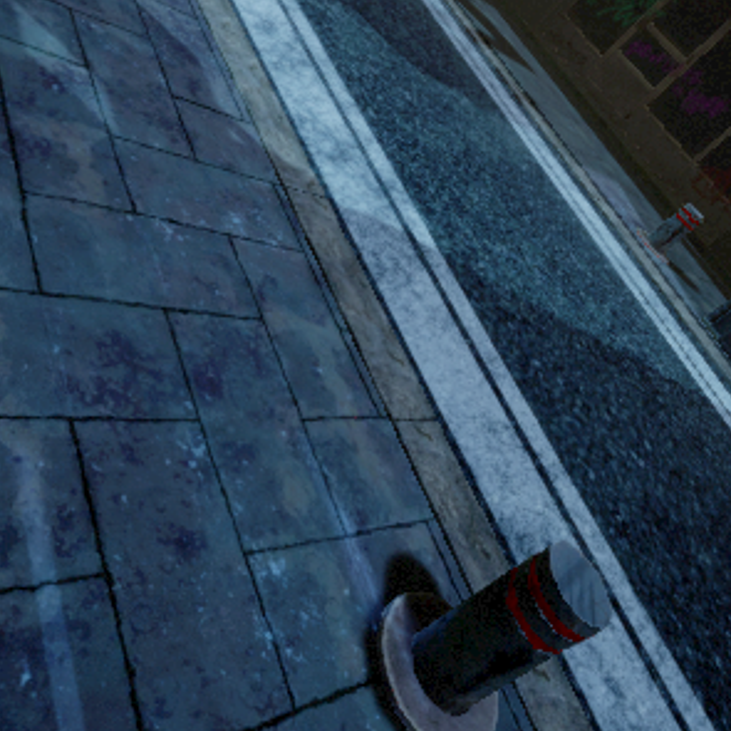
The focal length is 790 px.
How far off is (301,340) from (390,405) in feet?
1.43

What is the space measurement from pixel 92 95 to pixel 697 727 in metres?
3.44

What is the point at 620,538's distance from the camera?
12.6ft

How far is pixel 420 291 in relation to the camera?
3.97 metres

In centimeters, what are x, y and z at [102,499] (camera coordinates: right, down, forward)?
(-66, 32, 213)

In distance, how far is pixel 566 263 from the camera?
581 centimetres

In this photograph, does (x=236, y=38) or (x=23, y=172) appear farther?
(x=236, y=38)

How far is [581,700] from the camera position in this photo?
9.91ft

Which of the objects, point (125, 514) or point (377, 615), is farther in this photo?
point (377, 615)

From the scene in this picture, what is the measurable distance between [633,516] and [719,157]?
283 inches

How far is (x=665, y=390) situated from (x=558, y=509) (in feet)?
7.67

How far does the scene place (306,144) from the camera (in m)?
4.16

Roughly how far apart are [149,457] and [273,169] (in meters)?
1.84

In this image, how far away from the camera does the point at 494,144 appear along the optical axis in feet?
21.3

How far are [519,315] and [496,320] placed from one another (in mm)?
305

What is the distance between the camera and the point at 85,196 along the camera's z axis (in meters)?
2.71

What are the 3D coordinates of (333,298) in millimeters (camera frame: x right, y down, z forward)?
(-133, -304, 3391)

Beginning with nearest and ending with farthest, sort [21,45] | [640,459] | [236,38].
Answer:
[21,45] → [236,38] → [640,459]

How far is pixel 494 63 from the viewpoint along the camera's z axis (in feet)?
27.8

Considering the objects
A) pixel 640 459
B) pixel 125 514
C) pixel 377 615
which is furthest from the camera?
pixel 640 459

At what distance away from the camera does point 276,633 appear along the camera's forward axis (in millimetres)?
2266

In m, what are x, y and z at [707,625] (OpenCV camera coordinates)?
(1.59, 1.16, 3.91)
